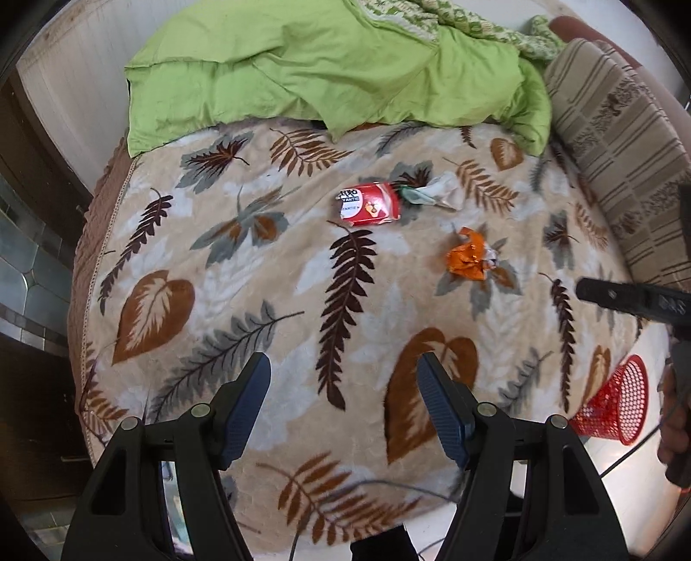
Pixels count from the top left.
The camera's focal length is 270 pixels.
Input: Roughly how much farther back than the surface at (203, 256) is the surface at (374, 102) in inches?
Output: 3.7 in
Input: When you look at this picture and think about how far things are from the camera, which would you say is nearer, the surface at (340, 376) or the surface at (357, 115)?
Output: the surface at (340, 376)
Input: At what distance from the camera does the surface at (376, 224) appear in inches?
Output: 14.7 in
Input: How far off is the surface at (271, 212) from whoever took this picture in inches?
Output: 14.5 in
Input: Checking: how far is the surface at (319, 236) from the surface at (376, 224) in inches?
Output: 3.4 in
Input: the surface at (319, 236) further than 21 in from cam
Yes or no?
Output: no
